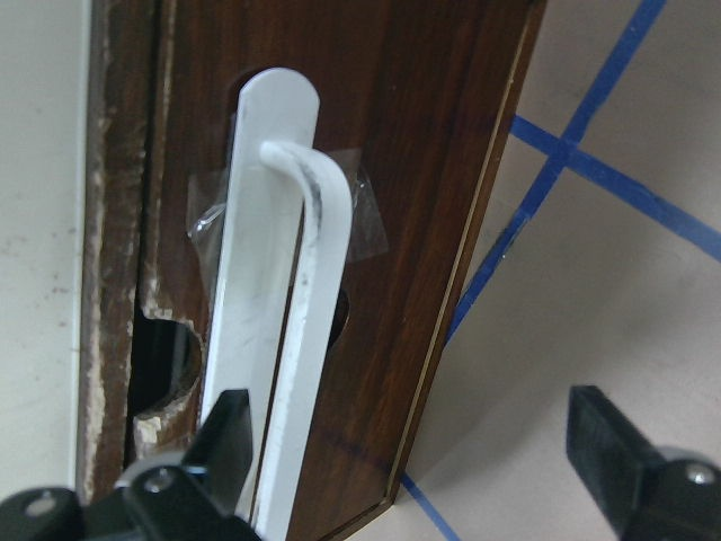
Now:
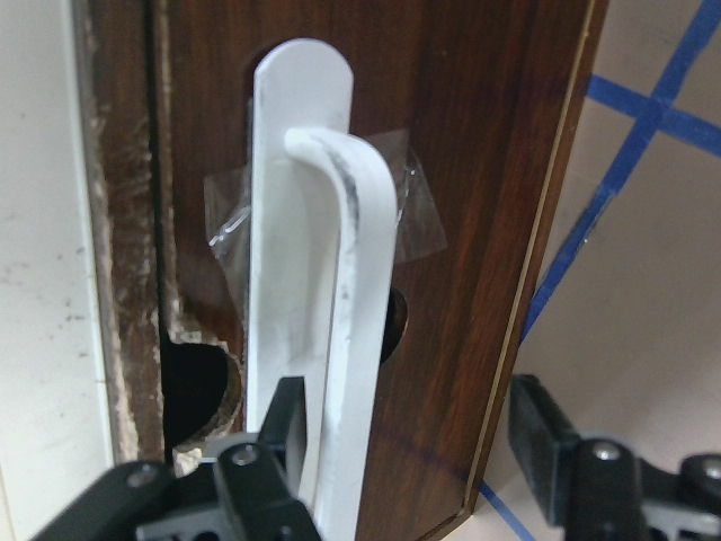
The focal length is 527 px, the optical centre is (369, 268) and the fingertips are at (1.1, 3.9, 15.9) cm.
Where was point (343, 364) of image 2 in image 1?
[298, 341]
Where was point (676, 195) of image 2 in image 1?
[577, 222]
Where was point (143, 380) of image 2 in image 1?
[116, 350]
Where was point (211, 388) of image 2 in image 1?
[174, 361]
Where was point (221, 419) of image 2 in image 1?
[180, 392]
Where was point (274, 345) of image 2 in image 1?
[234, 326]
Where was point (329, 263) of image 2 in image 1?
[288, 257]
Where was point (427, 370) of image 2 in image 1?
[362, 363]
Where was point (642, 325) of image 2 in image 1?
[546, 330]
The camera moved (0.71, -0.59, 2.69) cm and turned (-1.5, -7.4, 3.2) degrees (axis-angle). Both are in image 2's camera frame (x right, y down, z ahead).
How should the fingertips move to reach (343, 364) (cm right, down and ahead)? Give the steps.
In image 1: (298, 341)
Lens distortion: small
Corrected for the turn = (298, 341) rotated by (1.5, 7.4, -3.2) degrees = (370, 328)
Shift in y = 328 - 364 = -36 px
Pixels from centre = 328 - 268 = 60 px
Depth = (focal length * move down - pixels from centre * move ahead) / shift = (527 * (-0.59) - 60 * 2.69) / (-36) = (-310.93 - 161.4) / (-36) = -472.33 / (-36) = 13.1 cm
Right of the camera = (x - centre x) * depth / focal length = (343 - 369) * 13.1 / 527 = -0.6 cm
Down from the camera = (y - centre y) * depth / focal length = (364 - 268) * 13.1 / 527 = 2.4 cm
From the fingertips = (right, down, depth) - fingertips = (-0.6, 2.4, 13.1) - (1.1, 3.9, 15.9) = (-1.7, -1.5, -2.8) cm
Between the fingers? no
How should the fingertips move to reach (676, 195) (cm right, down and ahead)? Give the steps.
In image 1: (577, 222)
Lens distortion: small
Corrected for the turn = (577, 222) rotated by (1.5, 7.4, -3.2) degrees = (658, 190)
Shift in x = 658 - 676 = -18 px
Pixels from centre = 658 - 369 = 289 px
Depth = (focal length * move right - pixels from centre * move ahead) / shift = (527 * 0.71 - 289 * 2.69) / (-18) = (374.17 - 777.41) / (-18) = -403.24 / (-18) = 22.4 cm
Right of the camera = (x - centre x) * depth / focal length = (676 - 369) * 22.4 / 527 = 13.0 cm
Down from the camera = (y - centre y) * depth / focal length = (195 - 268) * 22.4 / 527 = -3.1 cm
From the fingertips = (right, down, depth) - fingertips = (13.0, -3.1, 22.4) - (1.1, 3.9, 15.9) = (11.9, -7.0, 6.5) cm
Between the fingers? no
